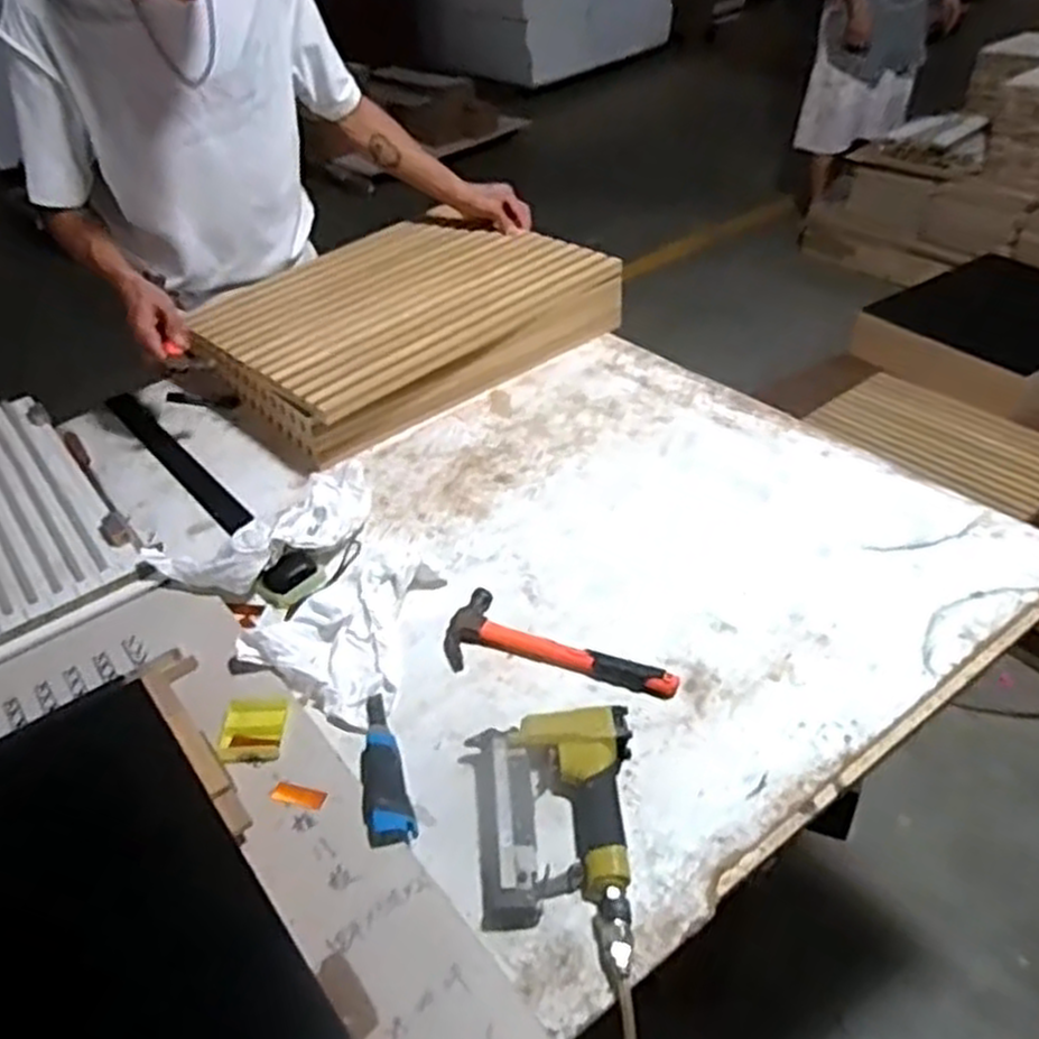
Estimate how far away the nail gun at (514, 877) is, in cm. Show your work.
Edge pixels: (613, 705), (617, 992)
Real size ~ 25.0 cm
Apparent size = sqrt((617 - 613)**2 + (992 - 705)**2) = 287 px
Focal length ~ 870 px
Distance from the camera = focal length * real size / apparent size = 870 * 25.0 / 287 = 75.8 cm
